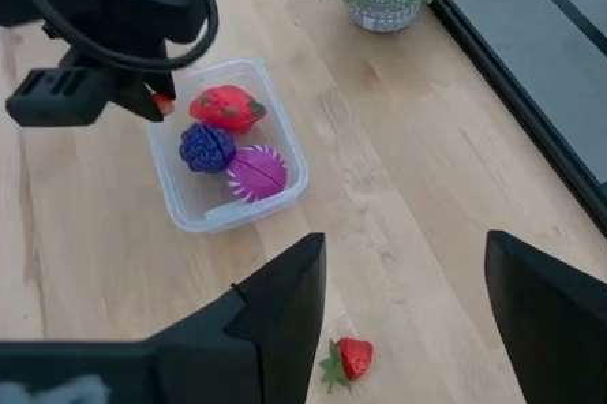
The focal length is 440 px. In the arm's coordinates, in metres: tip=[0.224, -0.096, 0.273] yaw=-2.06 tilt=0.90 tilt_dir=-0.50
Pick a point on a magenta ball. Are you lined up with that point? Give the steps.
Magenta ball: pixel (258, 169)
Going straight down, the gripper lands at: (370, 381)
Gap right in the image ~ -0.100 m
Gap up in the image ~ 0.165 m
Image right, in the arm's axes = (cos(yaw), sin(yaw)) = (cos(-2.06), sin(-2.06)) = (-0.470, -0.883)
Image up, in the arm's axes = (-sin(yaw), cos(yaw)) = (0.883, -0.470)
Move = gap right * image right + gap up * image up = -0.100 * (-0.470, -0.883) + 0.165 * (0.883, -0.470) = (0.193, 0.011) m
Target = tip + move = (0.224, -0.096) + (0.193, 0.011) = (0.417, -0.085) m
Length of the move = sqrt(0.193**2 + 0.011**2) = 0.193 m
Lined up (within 0.02 m)? 0.193 >= 0.02, so no
